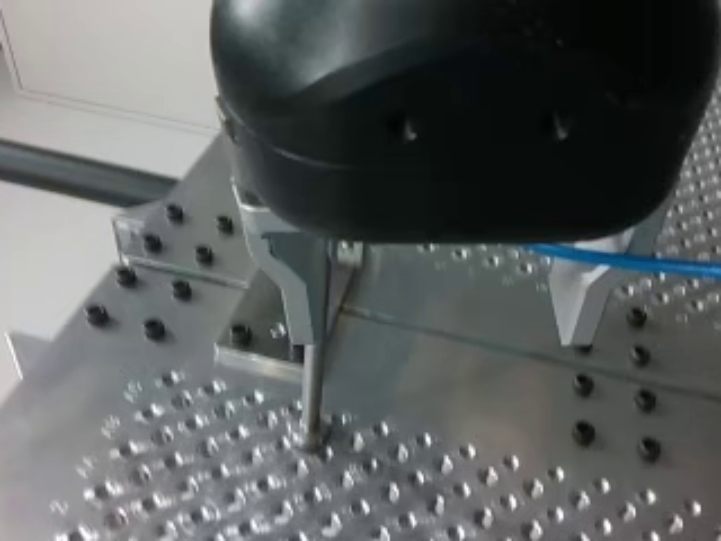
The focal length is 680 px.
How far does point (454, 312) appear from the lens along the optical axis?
1.227 ft

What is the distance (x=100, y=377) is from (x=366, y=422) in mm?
124

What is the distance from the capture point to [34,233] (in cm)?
145.9

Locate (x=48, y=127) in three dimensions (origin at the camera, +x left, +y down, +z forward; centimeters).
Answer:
(76.7, -35.2, 173.5)

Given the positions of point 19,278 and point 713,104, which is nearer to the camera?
point 713,104

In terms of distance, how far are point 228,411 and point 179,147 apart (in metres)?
1.506

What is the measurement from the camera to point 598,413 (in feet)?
1.079

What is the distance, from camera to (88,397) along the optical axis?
0.313 m

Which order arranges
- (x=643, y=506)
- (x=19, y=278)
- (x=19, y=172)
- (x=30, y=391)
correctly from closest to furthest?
1. (x=643, y=506)
2. (x=30, y=391)
3. (x=19, y=172)
4. (x=19, y=278)

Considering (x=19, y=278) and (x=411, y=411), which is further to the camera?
(x=19, y=278)

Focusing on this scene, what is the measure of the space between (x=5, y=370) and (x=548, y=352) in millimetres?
1119

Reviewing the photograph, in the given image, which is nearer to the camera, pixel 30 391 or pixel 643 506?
pixel 643 506

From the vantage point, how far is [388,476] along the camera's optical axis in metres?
0.294

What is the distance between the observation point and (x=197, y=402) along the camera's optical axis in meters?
0.315

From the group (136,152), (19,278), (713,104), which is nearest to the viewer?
(713,104)

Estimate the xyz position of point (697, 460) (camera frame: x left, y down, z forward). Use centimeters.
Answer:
(-15.7, 8.9, 31.3)

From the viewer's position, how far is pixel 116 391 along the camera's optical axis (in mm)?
316

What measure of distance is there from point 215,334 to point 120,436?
2.72 inches

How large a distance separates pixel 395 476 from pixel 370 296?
0.112 meters

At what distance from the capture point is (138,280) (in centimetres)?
37.1

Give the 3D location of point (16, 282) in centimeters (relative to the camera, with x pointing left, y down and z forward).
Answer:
(66.2, 2.4, 135.5)

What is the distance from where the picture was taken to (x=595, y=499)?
0.964 feet

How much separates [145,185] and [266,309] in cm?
18.3
